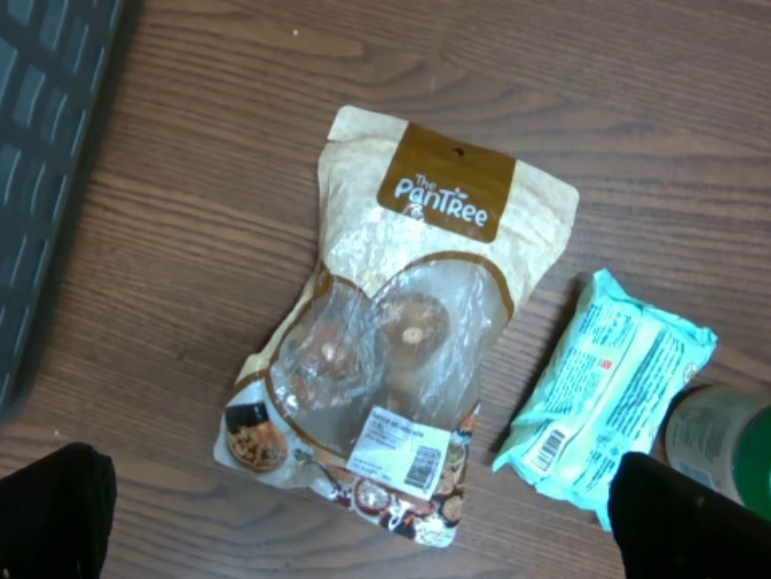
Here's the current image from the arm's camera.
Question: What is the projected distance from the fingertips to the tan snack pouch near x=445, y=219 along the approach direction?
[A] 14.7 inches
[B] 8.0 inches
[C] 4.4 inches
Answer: B

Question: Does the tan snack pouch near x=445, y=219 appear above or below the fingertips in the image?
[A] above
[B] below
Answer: A

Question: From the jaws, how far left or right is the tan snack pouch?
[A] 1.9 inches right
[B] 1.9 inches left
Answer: A

